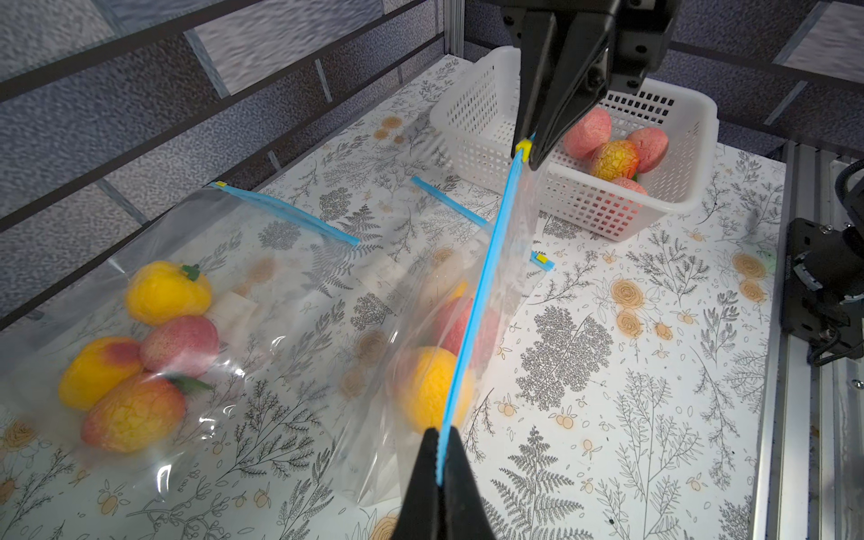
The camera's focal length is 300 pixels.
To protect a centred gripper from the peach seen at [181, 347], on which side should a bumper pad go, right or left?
Left.

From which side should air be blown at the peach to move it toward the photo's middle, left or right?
Left.

